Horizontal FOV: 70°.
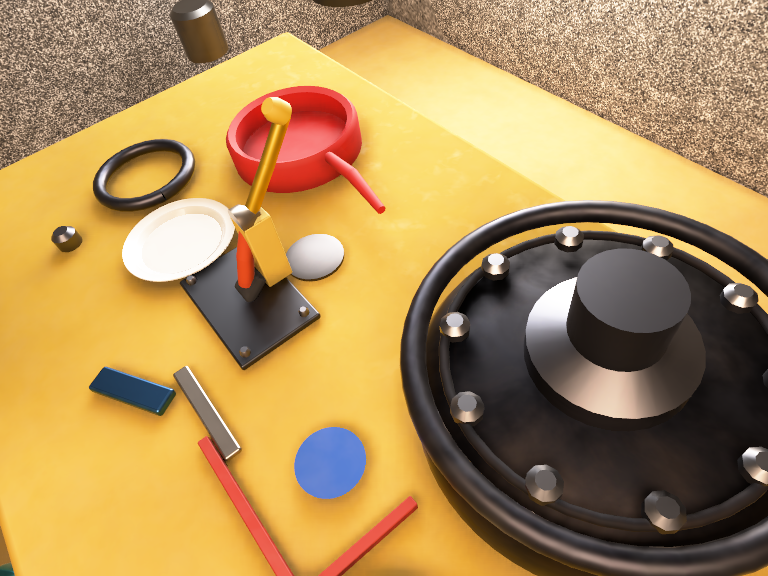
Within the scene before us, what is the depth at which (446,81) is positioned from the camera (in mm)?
2604

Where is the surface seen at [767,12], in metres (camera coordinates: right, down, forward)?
(1.130, -0.812, 1.602)

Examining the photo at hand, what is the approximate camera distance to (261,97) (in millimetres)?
1115

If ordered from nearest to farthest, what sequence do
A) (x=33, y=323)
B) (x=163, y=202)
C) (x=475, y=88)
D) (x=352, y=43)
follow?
(x=33, y=323)
(x=163, y=202)
(x=475, y=88)
(x=352, y=43)

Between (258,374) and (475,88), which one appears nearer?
(258,374)

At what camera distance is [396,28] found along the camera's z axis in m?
2.977

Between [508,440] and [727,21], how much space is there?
1.781 meters

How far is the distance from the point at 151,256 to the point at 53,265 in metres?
0.188

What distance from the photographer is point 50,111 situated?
7.546 ft

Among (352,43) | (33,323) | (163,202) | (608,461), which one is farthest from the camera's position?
(352,43)

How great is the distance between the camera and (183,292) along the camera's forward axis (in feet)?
2.945

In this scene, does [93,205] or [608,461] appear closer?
[608,461]

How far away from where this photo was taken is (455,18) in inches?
104.93

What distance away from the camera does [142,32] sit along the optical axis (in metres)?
2.345

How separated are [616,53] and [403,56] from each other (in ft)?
3.623

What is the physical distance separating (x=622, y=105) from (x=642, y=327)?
6.564 feet

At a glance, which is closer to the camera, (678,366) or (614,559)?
(614,559)

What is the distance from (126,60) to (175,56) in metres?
0.217

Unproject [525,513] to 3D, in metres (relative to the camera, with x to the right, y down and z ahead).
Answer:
(0.128, 0.204, 0.491)

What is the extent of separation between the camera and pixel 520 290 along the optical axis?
0.678 metres

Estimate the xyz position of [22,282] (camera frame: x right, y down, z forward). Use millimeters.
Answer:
(-637, -10, 958)

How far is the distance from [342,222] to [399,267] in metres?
0.150

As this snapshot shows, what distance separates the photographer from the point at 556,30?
2232mm
